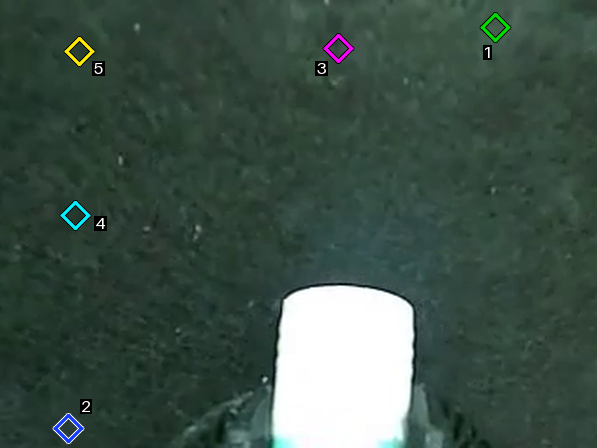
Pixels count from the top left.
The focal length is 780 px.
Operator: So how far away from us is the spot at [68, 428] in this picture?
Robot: 15.0 cm, roughly.
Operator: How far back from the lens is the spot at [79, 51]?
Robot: The depth is 14.4 cm.
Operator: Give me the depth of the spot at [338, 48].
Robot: It's roughly 14.3 cm from the lens.
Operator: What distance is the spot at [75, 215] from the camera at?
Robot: Approximately 14.7 cm.
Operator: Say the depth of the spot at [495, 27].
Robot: Its depth is about 14.2 cm.
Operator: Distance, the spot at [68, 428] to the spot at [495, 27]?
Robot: Roughly 10.8 cm in a straight line.
